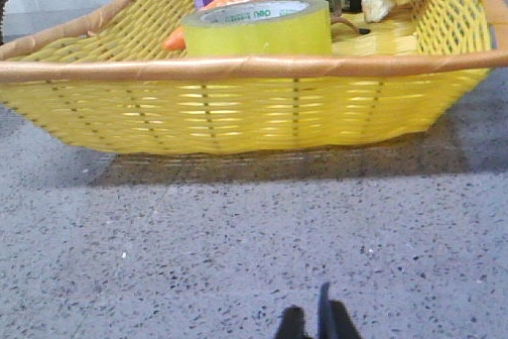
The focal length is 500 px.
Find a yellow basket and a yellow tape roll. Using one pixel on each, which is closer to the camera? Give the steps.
Yellow basket: at (95, 80), depth ~ 24.6 cm
Yellow tape roll: at (272, 26), depth ~ 32.8 cm
Compare the depths: 24.6 < 32.8
Answer: yellow basket
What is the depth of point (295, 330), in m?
0.099
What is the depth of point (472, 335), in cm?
17.7
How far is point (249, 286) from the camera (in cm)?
20.9
